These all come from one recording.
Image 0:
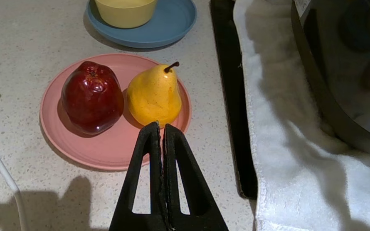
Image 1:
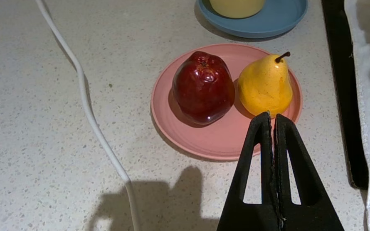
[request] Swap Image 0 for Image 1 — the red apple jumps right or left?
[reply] right
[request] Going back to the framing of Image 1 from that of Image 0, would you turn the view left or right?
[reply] left
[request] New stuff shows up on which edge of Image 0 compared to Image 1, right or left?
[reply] right
